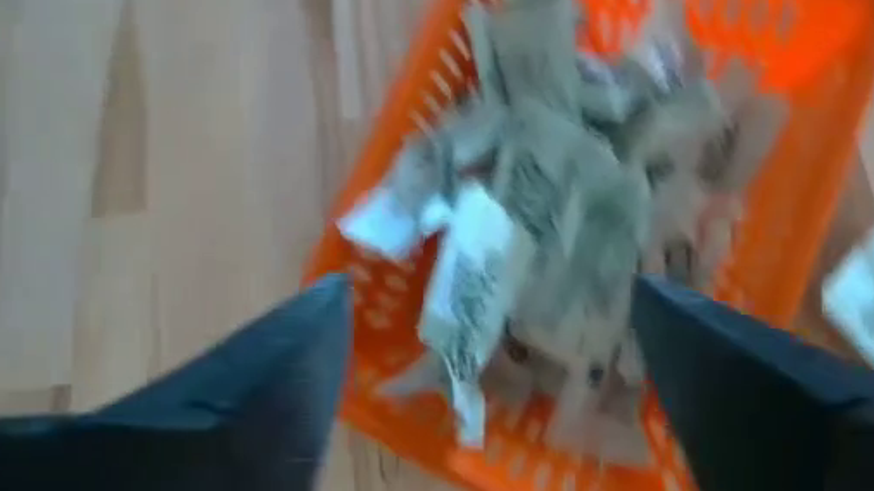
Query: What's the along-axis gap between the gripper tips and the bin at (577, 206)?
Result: 4.9 cm.
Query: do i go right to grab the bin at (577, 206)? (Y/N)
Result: Y.
